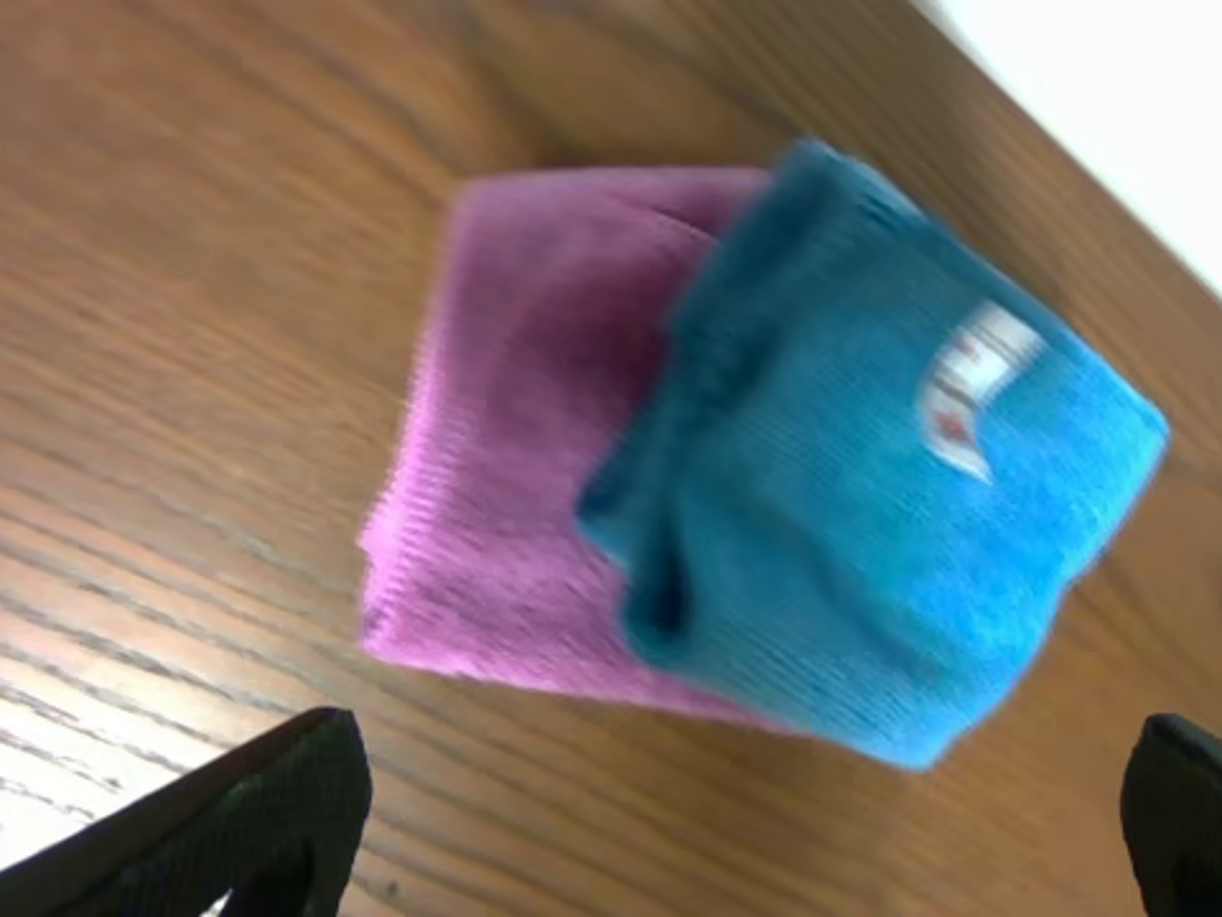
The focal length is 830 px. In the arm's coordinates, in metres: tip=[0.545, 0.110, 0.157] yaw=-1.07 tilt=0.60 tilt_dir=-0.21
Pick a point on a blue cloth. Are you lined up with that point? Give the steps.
Blue cloth: at (851, 571)
Spot straight below the gripper: (542, 593)
Offset right in the image ≈ 0.059 m
Offset up in the image ≈ 0.009 m
Image right, in the arm's axes = (cos(yaw), sin(yaw)) = (cos(-1.07), sin(-1.07)) = (0.480, -0.877)
Image up, in the arm's axes = (-sin(yaw), cos(yaw)) = (0.877, 0.480)
Move = offset right × image right + offset up × image up = 0.059 × (0.480, -0.877) + 0.009 × (0.877, 0.480) = (0.036, -0.047) m
Target = tip + move = (0.545, 0.110) + (0.036, -0.047) = (0.581, 0.063) m
Length of the move = √(0.036² + (-0.047)²) = 0.059 m
Lined up (within 0.02 m)? 0.059 ≥ 0.02, so no
